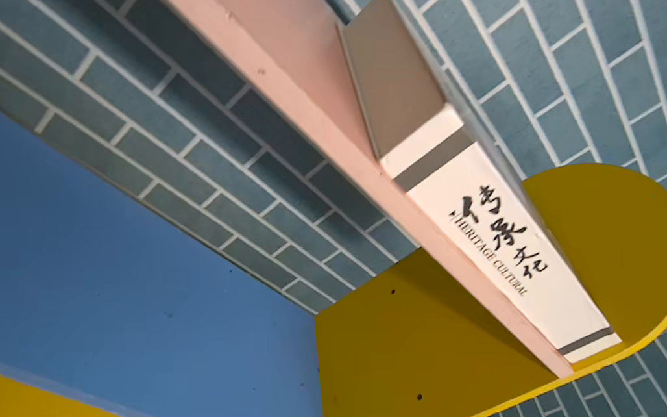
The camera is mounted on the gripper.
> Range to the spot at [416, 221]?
23.5 centimetres
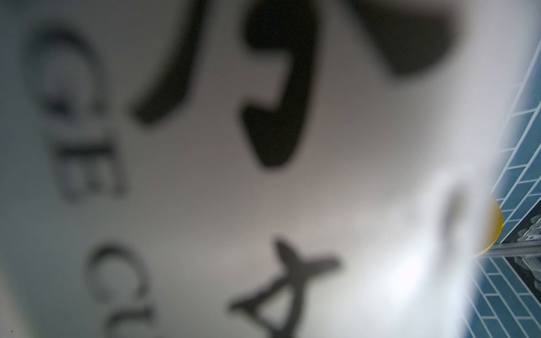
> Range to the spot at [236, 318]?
4.9 centimetres
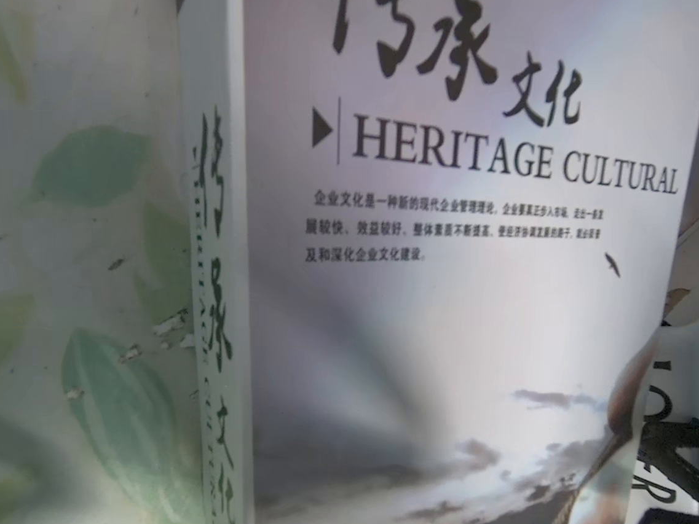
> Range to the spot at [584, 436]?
14.7 centimetres
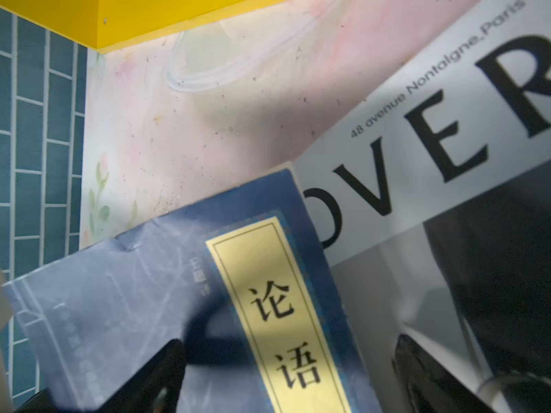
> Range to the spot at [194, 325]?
9.1 centimetres
